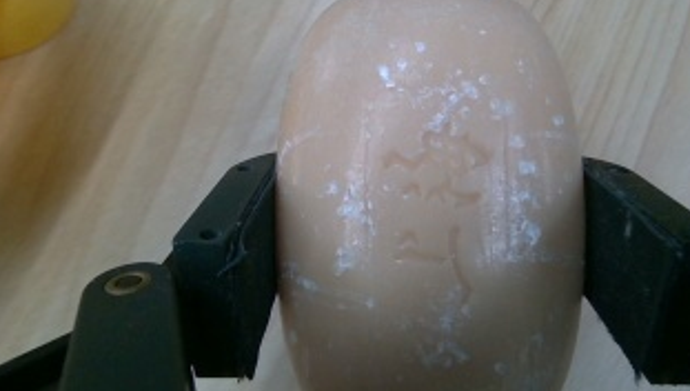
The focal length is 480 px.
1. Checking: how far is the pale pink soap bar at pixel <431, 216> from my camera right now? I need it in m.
0.070 m
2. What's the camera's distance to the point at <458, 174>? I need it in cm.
7.0 cm
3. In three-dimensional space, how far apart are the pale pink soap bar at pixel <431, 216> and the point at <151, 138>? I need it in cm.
9.0 cm
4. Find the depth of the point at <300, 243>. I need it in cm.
7.6 cm
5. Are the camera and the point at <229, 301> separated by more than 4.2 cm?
yes
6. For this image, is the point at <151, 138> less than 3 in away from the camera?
no
